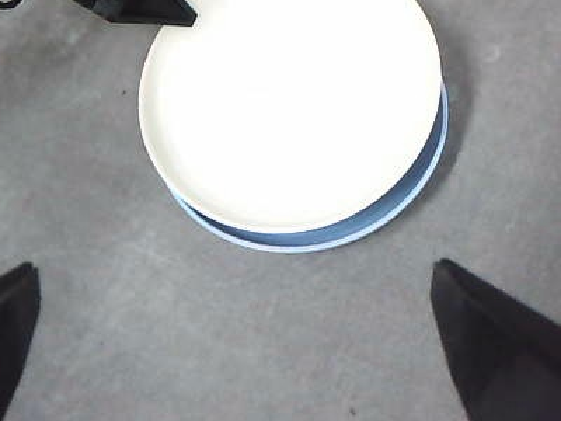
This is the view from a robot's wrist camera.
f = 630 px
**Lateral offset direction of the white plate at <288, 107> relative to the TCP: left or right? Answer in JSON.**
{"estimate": "right"}

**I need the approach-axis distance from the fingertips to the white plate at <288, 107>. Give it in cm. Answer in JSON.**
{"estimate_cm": 30.3}

